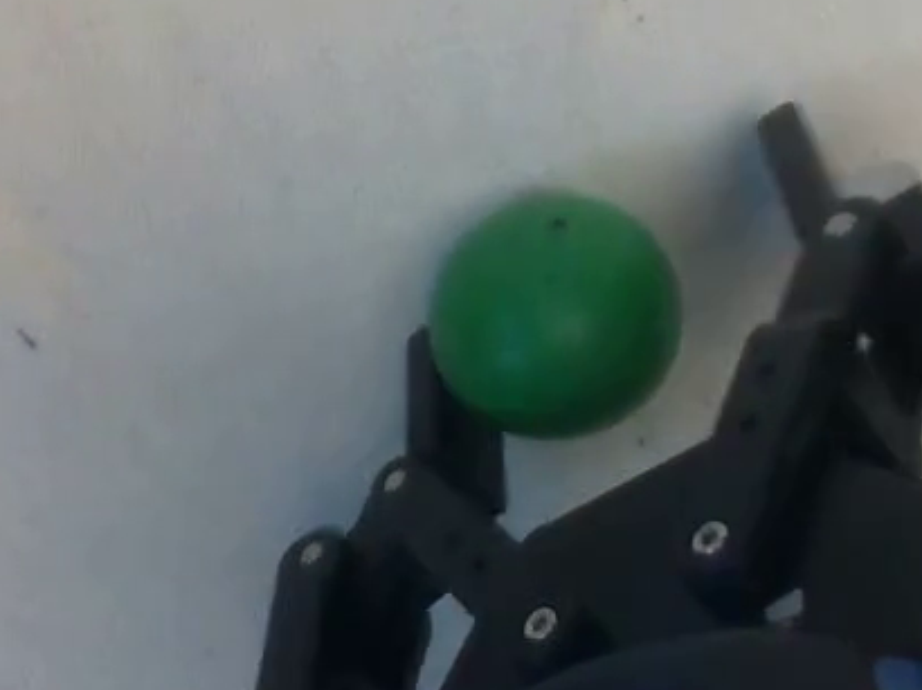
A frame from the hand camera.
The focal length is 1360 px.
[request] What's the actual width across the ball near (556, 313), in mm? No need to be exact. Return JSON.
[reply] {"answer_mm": 42}
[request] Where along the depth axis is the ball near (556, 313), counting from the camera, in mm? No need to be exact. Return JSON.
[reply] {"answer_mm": 221}
